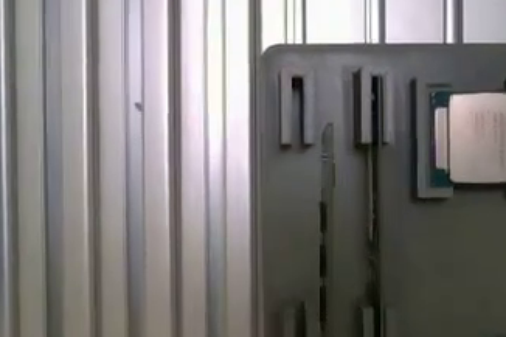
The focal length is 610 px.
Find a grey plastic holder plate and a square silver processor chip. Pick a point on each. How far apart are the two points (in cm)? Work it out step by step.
Grey plastic holder plate: at (485, 264), depth ≈ 29.9 cm
Square silver processor chip: at (488, 129), depth ≈ 28.5 cm
Gap across the image ≈ 6.5 cm
Depth gap = 29.9 - 28.5 = 1.4 cm
Straight-line distance = √(gap across the image² + depth gap²) = √(6.5² + 1.4²) = 6.6 cm
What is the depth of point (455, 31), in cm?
30.7
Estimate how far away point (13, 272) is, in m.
0.299
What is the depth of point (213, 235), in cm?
30.4
